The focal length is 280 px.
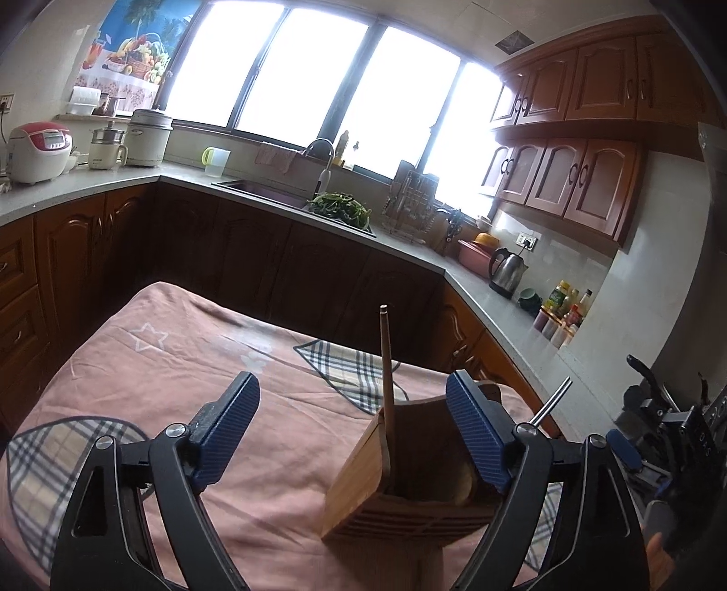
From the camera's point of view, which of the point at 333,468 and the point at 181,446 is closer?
the point at 181,446

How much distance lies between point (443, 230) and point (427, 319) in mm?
609

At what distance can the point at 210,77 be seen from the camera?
135.4 centimetres

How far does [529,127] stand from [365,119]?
1042 millimetres

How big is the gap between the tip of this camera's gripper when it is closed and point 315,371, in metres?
0.287

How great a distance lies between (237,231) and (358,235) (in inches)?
20.63

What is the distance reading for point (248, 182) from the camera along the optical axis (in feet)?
4.738

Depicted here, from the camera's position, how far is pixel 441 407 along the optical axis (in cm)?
18.9

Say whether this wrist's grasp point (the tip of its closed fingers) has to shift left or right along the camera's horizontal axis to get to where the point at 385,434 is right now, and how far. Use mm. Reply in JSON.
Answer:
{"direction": "right", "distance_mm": 24}

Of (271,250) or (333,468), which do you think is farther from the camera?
(271,250)

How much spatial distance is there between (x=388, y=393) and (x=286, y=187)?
160.3 cm

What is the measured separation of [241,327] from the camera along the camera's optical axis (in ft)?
1.397

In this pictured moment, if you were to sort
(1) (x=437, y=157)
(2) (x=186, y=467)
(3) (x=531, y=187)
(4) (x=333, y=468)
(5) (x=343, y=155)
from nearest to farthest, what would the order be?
(2) (x=186, y=467), (4) (x=333, y=468), (3) (x=531, y=187), (5) (x=343, y=155), (1) (x=437, y=157)

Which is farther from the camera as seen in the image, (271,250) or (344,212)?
(344,212)

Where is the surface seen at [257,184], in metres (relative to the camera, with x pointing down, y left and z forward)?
(-0.660, 0.539, 1.479)

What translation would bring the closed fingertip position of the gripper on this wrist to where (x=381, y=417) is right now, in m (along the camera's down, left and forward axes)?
(0.052, -0.023, 0.060)

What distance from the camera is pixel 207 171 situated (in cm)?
128.5

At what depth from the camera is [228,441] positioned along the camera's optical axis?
0.265 feet

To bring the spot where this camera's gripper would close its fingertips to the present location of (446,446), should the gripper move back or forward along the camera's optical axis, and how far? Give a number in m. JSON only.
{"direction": "forward", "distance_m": 0.063}

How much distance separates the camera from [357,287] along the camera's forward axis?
4.157 feet

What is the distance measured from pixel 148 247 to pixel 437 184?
5.298 feet

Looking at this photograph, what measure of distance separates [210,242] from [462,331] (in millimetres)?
1121

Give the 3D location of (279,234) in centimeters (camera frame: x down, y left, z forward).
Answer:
(-27.0, 30.1, 114.8)

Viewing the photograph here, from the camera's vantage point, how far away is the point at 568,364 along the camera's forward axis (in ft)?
2.386

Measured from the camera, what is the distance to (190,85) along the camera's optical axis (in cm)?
135.8

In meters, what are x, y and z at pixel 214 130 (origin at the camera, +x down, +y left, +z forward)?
(-1.129, 0.911, 1.485)

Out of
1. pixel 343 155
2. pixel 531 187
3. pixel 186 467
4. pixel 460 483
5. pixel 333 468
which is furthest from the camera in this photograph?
pixel 343 155
